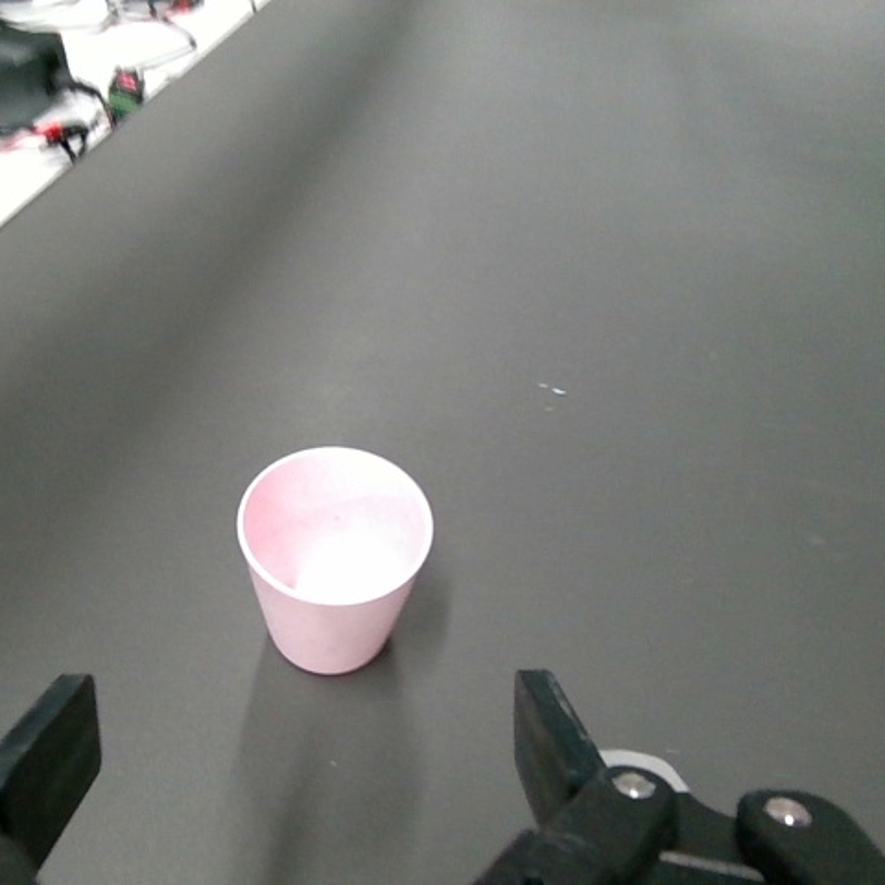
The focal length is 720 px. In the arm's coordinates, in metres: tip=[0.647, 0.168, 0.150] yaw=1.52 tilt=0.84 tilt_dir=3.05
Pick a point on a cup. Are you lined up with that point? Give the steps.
Cup: at (334, 557)
Spot straight below the gripper: (313, 871)
Offset right in the picture ≈ 0.005 m
Offset up in the picture ≈ 0.128 m
Picture right, in the arm's axes = (cos(yaw), sin(yaw)) = (cos(1.52), sin(1.52)) = (0.051, 0.999)
Picture up, in the arm's axes = (-sin(yaw), cos(yaw)) = (-0.999, 0.051)
Move = offset right · picture right + offset up · picture up = 0.005 · (0.051, 0.999) + 0.128 · (-0.999, 0.051) = (-0.128, 0.012) m
Goal = tip + move = (0.647, 0.168) + (-0.128, 0.012) = (0.519, 0.180) m
Length of the move = √((-0.128)² + 0.012²) = 0.129 m
Lined up (within 0.02 m)? 0.129 ≥ 0.02, so no
